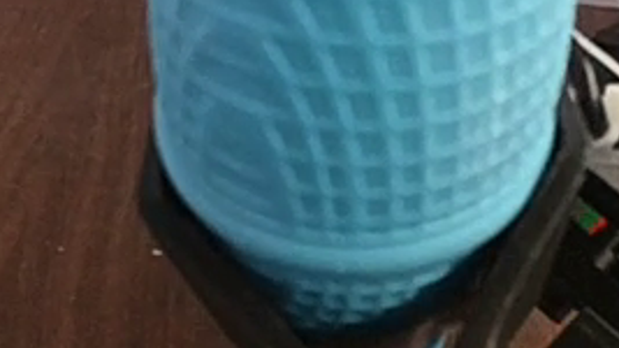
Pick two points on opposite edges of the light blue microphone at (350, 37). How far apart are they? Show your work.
Physical size ≈ 5.0 cm
Endpoints: (151, 37), (569, 37)
Apparent size = 569 − 151 = 418 px
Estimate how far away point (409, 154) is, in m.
0.087
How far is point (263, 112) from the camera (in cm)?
8.3
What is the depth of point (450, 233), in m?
0.098
